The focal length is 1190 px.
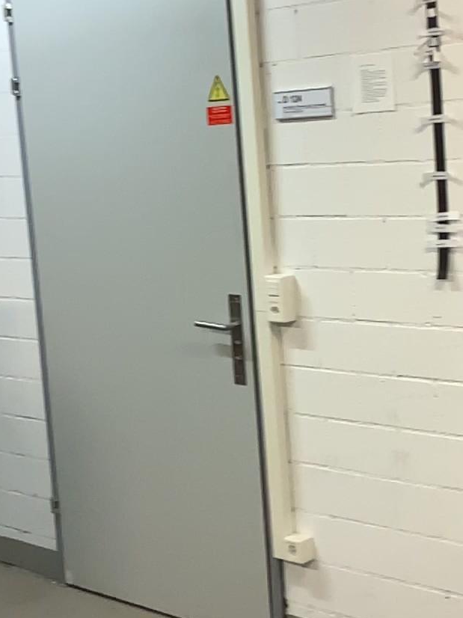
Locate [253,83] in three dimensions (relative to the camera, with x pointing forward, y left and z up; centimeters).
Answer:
(344, -6, 65)

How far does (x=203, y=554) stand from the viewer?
12.8 ft

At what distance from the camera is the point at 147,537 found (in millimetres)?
4091

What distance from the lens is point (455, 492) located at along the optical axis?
319cm

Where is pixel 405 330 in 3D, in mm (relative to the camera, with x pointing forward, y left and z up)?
(3216, -472, -58)

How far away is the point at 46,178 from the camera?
417 cm

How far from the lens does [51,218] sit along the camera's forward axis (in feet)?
13.7

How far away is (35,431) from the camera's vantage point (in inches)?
176

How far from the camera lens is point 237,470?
3.73 m

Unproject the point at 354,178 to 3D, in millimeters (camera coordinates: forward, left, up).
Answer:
(3253, -339, 358)

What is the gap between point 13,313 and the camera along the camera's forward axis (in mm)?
4416

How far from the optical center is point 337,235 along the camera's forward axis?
3.33 meters
